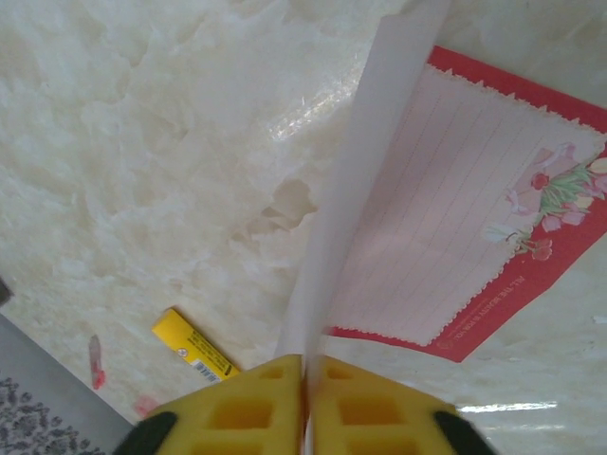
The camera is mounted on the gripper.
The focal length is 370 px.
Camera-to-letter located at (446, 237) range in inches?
7.5 in.

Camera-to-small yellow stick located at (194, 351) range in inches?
12.9 in.

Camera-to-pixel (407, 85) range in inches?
6.3 in.

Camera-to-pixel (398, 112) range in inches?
6.5 in.

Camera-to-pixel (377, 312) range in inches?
9.2 in.

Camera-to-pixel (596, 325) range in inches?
7.7 in.

